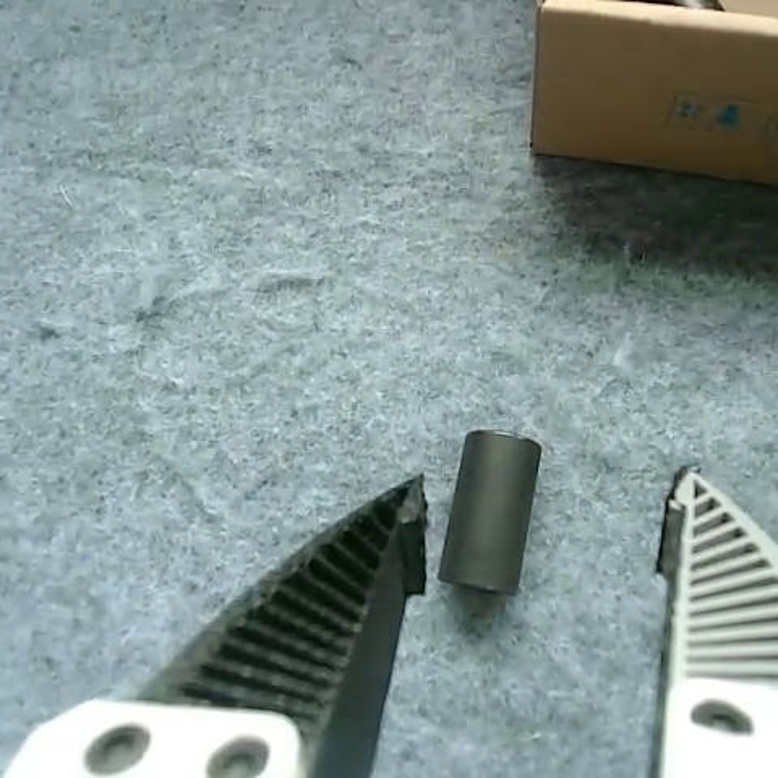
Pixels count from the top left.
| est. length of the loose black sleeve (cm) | 3.4 |
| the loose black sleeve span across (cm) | 1.7 |
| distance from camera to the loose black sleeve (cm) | 15.7 |
